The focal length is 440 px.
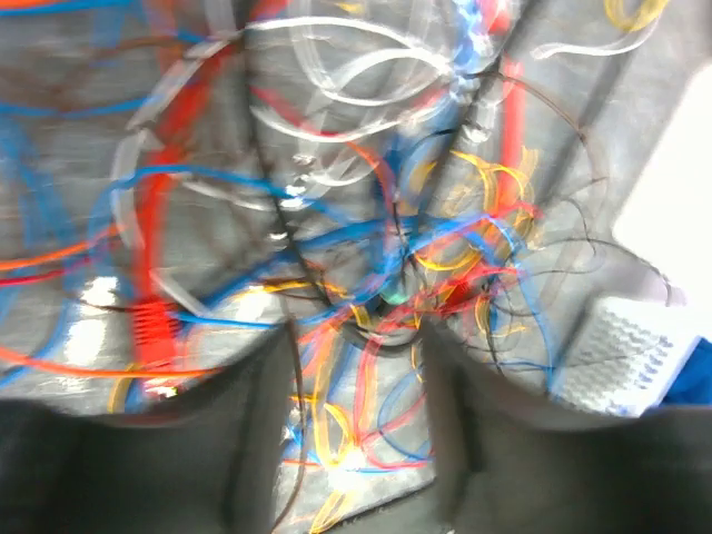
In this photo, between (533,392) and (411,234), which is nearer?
(533,392)

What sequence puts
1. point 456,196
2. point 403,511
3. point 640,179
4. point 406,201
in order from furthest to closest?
point 640,179, point 403,511, point 456,196, point 406,201

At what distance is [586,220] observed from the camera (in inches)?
16.38

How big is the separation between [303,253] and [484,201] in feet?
0.464

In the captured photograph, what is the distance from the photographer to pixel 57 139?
0.400ft

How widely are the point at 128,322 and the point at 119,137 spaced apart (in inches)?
2.56

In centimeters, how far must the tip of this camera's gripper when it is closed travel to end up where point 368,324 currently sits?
9.9

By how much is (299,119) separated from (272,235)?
48 mm

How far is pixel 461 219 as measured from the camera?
0.273m

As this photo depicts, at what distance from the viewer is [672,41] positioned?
0.383 meters

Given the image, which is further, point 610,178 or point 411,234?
point 610,178

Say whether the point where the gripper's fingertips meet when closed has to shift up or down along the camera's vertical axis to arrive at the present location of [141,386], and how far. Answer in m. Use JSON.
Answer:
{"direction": "down", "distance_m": 0.027}

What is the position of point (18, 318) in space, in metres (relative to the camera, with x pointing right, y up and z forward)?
(-0.107, -0.015, 0.133)

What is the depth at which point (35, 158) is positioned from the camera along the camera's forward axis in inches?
4.74

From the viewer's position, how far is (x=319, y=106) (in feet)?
0.567

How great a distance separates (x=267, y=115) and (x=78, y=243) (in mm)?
76

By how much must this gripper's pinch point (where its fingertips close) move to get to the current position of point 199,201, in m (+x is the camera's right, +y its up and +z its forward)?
(-0.057, 0.043, 0.007)

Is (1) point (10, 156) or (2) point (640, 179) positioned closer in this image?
(1) point (10, 156)

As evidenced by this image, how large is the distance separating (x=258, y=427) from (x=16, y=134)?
101mm

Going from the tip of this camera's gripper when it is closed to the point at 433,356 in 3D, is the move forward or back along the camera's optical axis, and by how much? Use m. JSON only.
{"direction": "back", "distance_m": 0.018}

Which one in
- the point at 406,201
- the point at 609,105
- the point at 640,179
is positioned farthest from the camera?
the point at 640,179

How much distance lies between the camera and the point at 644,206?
0.439 m

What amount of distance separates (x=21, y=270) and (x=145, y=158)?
0.162ft

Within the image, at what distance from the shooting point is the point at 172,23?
5.02 inches

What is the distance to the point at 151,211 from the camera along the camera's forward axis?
0.480 feet

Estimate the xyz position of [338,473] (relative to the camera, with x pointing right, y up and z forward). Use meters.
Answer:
(-0.016, -0.141, 0.300)

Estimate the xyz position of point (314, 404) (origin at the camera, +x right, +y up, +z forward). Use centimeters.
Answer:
(-2.8, -7.8, 25.0)
